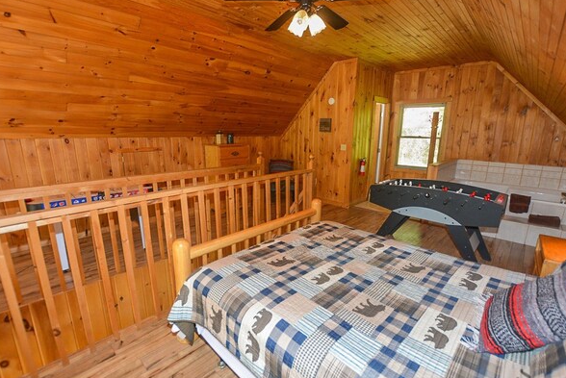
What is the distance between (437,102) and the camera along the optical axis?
5183 mm

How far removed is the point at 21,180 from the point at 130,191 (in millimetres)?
1353

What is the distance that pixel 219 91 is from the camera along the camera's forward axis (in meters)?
4.13

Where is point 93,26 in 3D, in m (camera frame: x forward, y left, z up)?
(2.53, 1.67, 1.43)

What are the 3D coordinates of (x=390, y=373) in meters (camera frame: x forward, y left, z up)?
(0.96, -0.38, -0.65)

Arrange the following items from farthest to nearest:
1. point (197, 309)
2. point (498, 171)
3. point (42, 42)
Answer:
point (498, 171) > point (42, 42) > point (197, 309)

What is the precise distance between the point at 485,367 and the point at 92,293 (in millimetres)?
2865

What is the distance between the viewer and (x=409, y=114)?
18.5 feet

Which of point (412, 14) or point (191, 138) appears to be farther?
point (191, 138)

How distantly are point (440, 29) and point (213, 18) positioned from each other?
258 cm

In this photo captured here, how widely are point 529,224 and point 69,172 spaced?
589cm

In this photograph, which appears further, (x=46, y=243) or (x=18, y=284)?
(x=46, y=243)

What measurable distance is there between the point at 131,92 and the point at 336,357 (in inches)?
141

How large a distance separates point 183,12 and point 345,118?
304 cm

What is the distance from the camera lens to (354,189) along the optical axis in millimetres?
5309

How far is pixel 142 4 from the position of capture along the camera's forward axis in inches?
100

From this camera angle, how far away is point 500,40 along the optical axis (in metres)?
2.79

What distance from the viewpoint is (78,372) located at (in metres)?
1.74

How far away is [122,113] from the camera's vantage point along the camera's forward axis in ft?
11.8

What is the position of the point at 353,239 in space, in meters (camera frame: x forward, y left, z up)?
(2.15, -0.55, -0.39)

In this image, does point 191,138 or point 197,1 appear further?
point 191,138

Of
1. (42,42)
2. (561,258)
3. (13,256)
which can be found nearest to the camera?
(561,258)

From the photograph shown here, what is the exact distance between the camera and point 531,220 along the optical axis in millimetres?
3532
